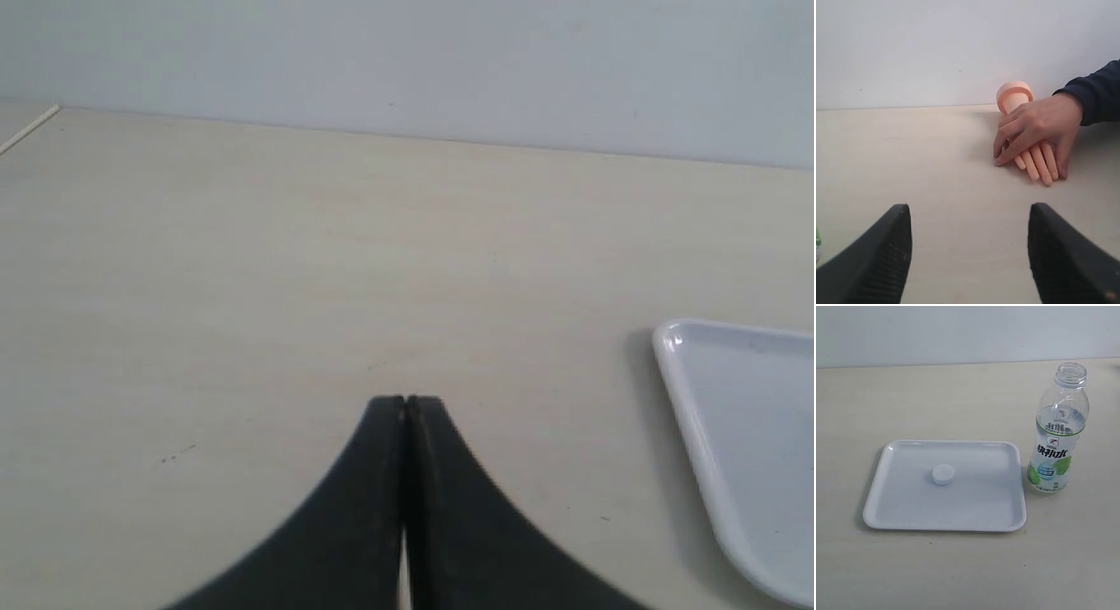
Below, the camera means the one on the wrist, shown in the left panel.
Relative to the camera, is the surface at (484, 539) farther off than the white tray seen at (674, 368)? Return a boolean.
False

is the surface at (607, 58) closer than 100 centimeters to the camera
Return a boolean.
True

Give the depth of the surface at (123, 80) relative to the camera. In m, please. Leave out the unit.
0.636

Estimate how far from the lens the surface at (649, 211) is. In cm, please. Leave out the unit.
56.0

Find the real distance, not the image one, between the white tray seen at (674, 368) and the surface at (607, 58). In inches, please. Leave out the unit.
13.8

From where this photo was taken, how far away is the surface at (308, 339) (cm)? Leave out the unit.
38.9

